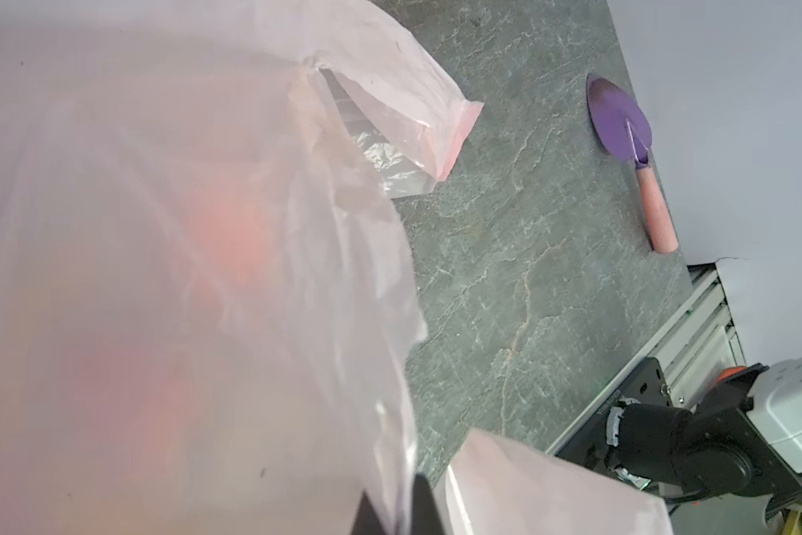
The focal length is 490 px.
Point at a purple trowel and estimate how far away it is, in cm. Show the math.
Pixel: (618, 119)
Opposite edges: (594, 74), (676, 236)
Span in the image = √((676 - 594)² + (236 - 74)²) = 182 px
Physical span ≈ 20.3 cm
Depth = focal length × physical span / span in the image = 490 × 20.3 / 182 = 54.7 cm
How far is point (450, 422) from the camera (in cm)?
37.1
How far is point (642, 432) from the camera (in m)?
0.424
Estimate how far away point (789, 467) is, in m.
0.339
